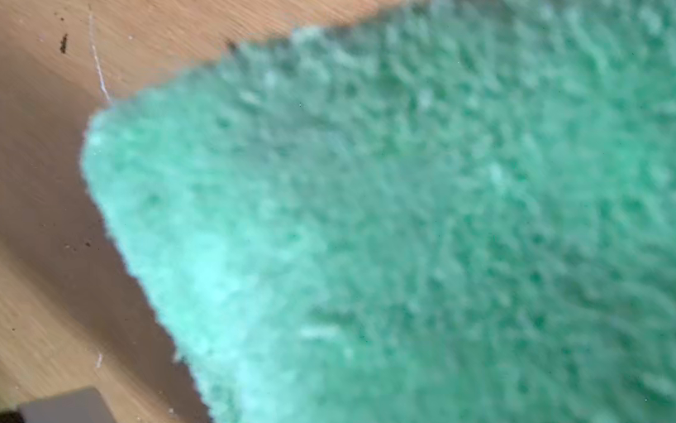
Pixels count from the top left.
The distance separating the surface at (x=88, y=290) and the surface at (x=142, y=394) is roughly sixty-eight millimetres.
The distance separating the surface at (x=41, y=7) and the surface at (x=164, y=7) is roughly one hundred five millimetres.
The distance separating the surface at (x=200, y=21) and the surface at (x=78, y=105) is roughly one hundred four millimetres.
From the lens, the surface at (x=88, y=290) is about three hundred fifty-nine millimetres away.
The range from the camera to the surface at (x=200, y=21) is two hundred ninety-nine millimetres.
The camera is separated from the surface at (x=97, y=43) by three hundred forty-five millimetres.
Comparing how far the surface at (x=41, y=7) and the surface at (x=164, y=7) are from the camera, the nearer is the surface at (x=164, y=7).
